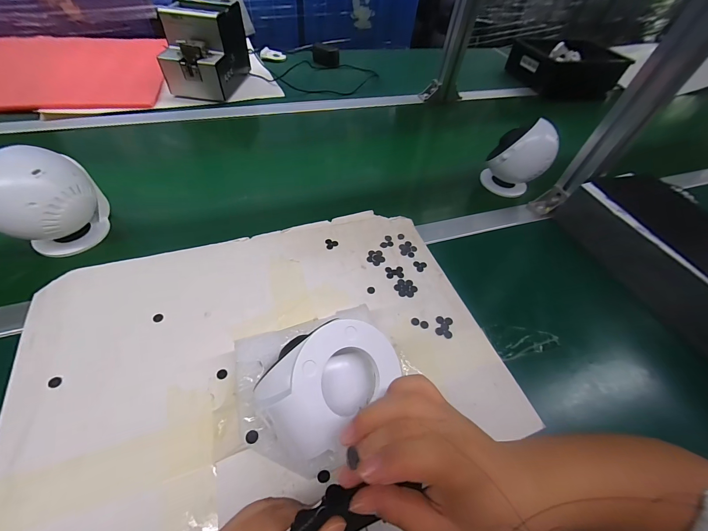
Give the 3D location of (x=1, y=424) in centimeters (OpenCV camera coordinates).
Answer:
(-32.2, 14.6, 27.6)

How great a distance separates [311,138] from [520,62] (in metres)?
0.741

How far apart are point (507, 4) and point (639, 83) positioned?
1.150 m

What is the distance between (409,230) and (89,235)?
46.1cm

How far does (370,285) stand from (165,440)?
0.884 feet

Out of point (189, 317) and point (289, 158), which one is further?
point (289, 158)

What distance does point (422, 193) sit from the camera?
3.361 feet

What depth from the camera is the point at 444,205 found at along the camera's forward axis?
994 mm

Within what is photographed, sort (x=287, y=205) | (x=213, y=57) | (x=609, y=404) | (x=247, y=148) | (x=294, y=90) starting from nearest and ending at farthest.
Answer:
(x=609, y=404), (x=213, y=57), (x=294, y=90), (x=247, y=148), (x=287, y=205)

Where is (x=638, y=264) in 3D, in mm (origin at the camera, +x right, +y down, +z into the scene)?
(402, -2, 425)

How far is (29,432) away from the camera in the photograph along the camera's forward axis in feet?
0.896

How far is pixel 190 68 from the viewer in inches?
24.85

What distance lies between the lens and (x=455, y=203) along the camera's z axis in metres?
0.971

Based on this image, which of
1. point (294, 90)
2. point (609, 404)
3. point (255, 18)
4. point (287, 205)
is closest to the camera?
point (609, 404)

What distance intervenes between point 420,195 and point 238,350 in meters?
0.870

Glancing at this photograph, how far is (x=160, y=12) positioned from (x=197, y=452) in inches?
31.30

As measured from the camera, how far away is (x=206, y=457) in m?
0.272

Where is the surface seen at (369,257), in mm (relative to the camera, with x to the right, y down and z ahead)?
(22, -12, 434)

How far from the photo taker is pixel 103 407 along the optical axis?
292 mm

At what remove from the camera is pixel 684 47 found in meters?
0.353

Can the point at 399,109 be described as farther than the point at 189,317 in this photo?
Yes

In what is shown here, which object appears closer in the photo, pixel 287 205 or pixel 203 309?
pixel 203 309

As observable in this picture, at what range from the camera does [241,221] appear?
121.2 centimetres
